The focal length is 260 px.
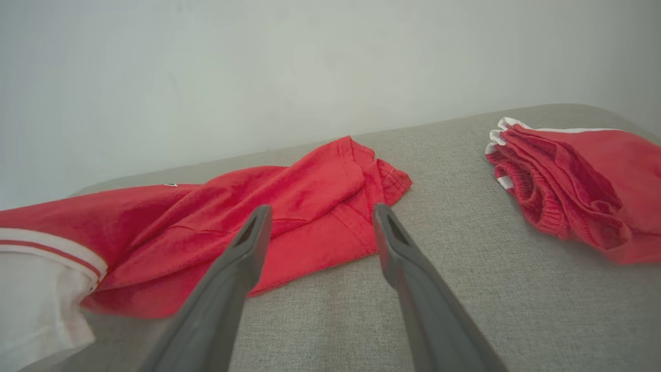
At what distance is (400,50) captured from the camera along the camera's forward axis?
1.535 feet

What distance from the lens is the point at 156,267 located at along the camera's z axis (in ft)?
0.724

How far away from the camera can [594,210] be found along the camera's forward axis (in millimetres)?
172

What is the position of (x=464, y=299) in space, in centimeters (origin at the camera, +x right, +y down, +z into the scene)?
(9.8, 6.9, 18.1)

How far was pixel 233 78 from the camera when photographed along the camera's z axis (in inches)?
20.53

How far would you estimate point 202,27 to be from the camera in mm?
466

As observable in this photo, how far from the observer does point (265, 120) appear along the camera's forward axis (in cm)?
57.4

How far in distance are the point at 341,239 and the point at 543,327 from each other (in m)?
0.153

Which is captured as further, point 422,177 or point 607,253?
point 422,177

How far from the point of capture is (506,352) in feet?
0.503

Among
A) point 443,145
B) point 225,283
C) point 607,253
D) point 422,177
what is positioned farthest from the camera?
point 443,145

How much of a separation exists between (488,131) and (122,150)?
838 millimetres

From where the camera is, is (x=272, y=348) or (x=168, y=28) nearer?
(x=272, y=348)

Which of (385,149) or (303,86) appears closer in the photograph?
(385,149)

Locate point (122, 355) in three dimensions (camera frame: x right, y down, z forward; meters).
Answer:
(-0.180, 0.131, 0.206)

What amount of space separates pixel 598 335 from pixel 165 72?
2.423 feet

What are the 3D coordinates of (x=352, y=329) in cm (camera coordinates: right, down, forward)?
(1.6, 9.1, 18.3)

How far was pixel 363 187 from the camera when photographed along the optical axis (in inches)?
9.99

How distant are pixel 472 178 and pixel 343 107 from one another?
1.151 feet

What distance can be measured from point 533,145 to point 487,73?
1.123 ft

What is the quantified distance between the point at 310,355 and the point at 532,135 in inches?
10.58

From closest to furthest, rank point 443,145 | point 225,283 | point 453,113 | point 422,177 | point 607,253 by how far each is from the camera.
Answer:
point 225,283
point 607,253
point 422,177
point 443,145
point 453,113

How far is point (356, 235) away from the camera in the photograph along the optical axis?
0.219m
